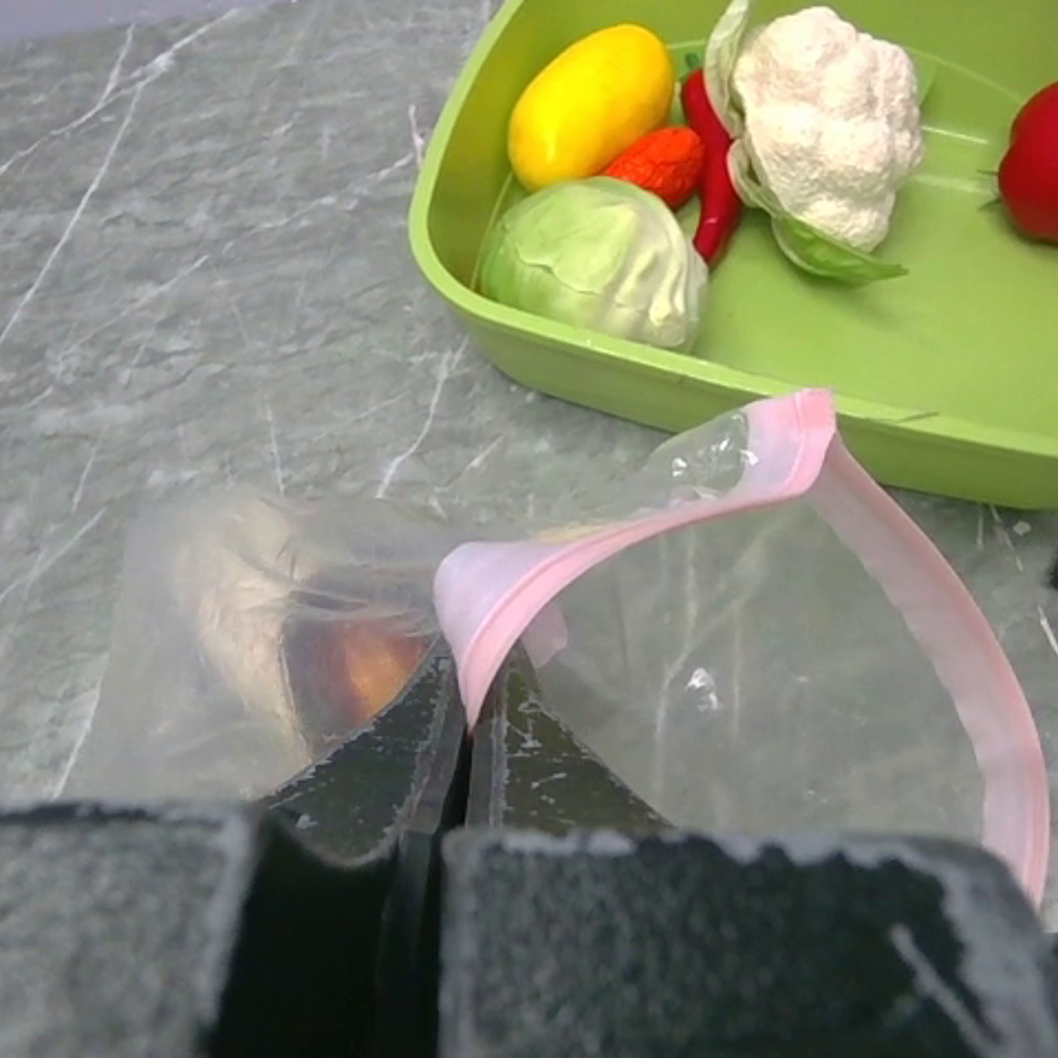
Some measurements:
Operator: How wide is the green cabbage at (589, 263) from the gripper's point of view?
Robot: 9.2 cm
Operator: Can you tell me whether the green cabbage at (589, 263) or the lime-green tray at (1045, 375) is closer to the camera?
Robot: the green cabbage
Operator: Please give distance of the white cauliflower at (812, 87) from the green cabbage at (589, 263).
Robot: 13.7 cm
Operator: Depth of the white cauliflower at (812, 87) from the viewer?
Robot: 41.4 cm
